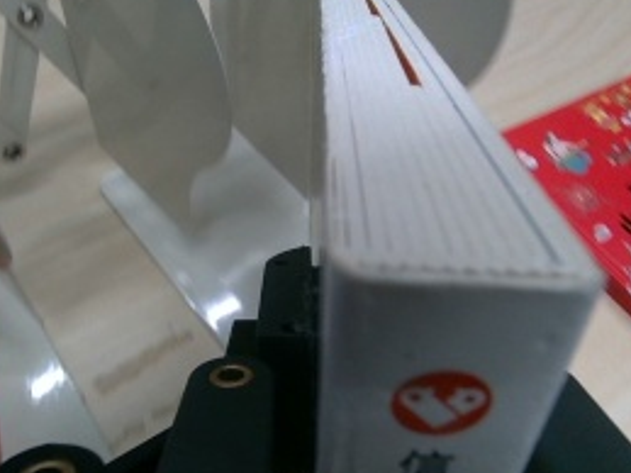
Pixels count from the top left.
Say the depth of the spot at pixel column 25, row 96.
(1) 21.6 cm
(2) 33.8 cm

(1)

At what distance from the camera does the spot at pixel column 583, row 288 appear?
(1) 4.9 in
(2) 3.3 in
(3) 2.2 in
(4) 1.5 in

(4)

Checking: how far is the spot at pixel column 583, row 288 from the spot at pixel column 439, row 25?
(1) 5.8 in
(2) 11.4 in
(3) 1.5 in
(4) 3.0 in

(1)

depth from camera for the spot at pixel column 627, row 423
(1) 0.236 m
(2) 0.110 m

(1)

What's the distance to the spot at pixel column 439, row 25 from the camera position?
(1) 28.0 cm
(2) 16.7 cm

(2)

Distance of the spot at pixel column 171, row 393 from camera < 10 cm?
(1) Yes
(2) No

(2)

